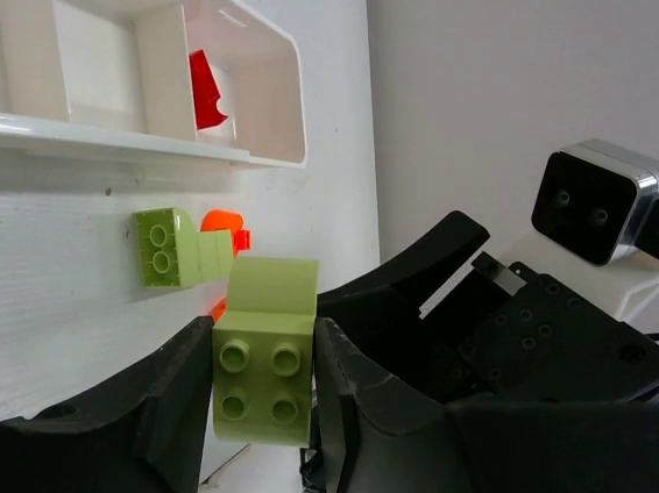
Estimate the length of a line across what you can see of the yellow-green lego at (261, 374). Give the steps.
Physical size ≈ 6.3 cm
Endpoints: (259, 441), (267, 258)
Size in pixels = √((267 - 259)² + (441 - 258)²) = 183 px
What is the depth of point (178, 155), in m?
0.231
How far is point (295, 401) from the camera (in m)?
0.144
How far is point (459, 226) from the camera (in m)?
0.215
